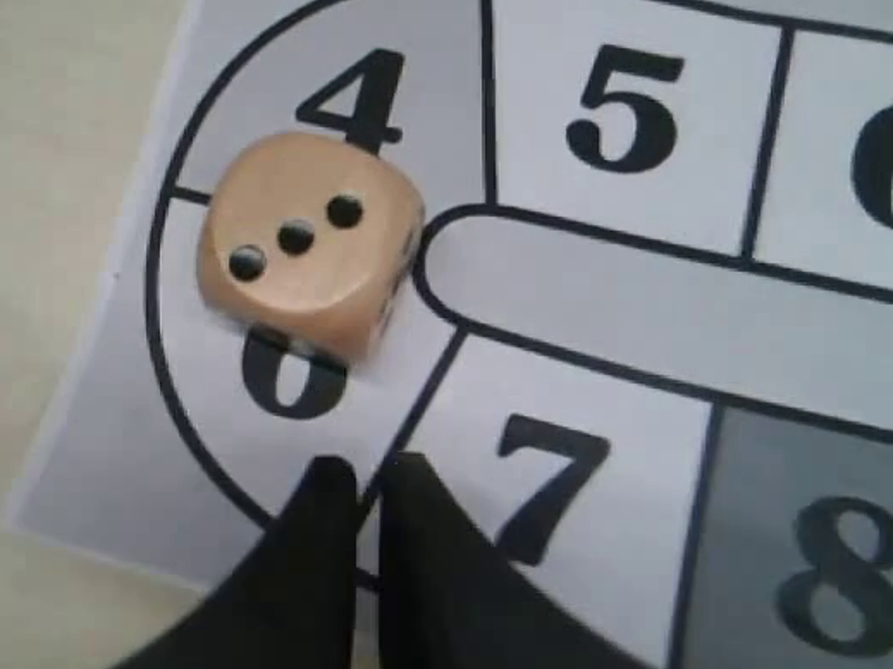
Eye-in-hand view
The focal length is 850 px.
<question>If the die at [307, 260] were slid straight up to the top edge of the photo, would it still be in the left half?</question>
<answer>yes</answer>
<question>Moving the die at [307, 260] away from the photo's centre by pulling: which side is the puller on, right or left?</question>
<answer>left</answer>
